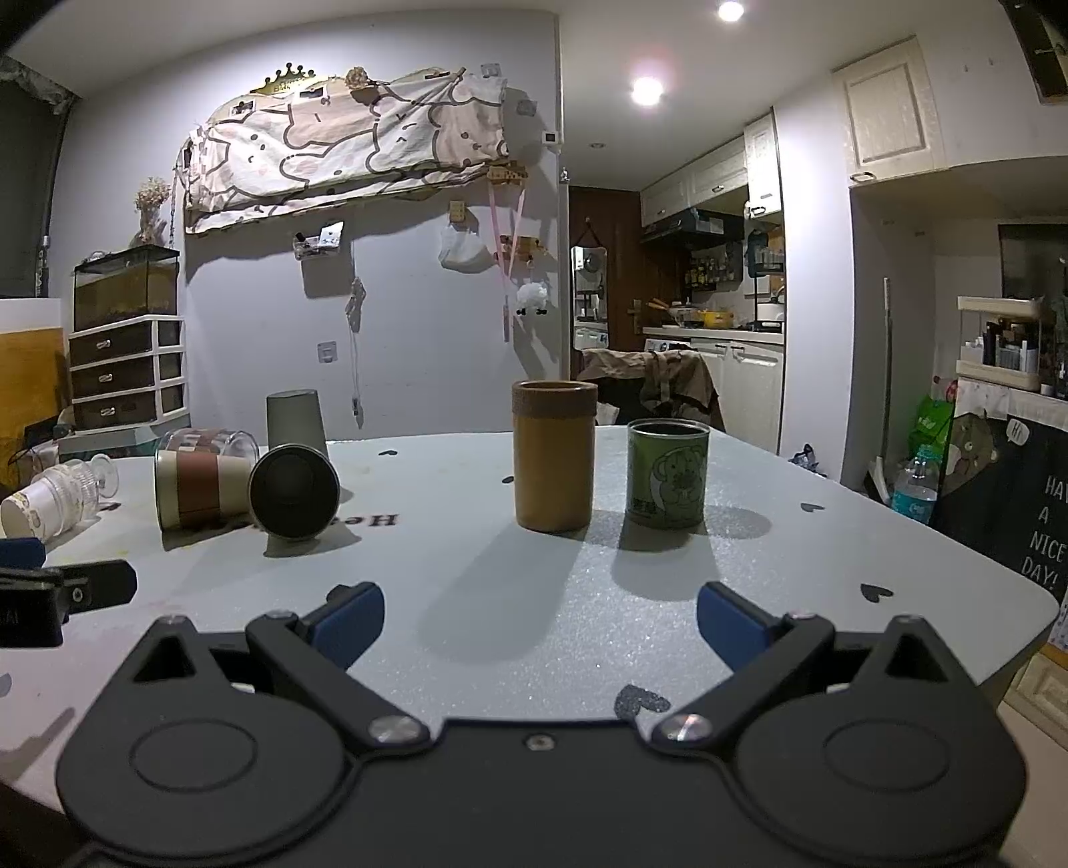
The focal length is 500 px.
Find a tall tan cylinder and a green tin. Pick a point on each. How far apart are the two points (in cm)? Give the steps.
Tall tan cylinder: pixel (553, 465), depth: about 40.8 cm
Green tin: pixel (668, 473), depth: about 40.6 cm
Difference in the image plane: about 9.7 cm
Depth difference = 40.8 - 40.6 = 0.2 cm
Straight-line distance = sqrt(difference in the image plane^2 + depth difference^2) = sqrt(9.7^2 + 0.2^2) = 9.7 cm
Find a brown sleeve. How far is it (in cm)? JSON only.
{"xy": [197, 489], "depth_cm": 39.1}
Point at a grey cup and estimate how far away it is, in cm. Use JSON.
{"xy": [296, 422], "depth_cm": 49.0}
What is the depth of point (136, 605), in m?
0.263
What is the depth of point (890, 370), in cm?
142.7
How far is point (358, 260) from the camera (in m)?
1.216
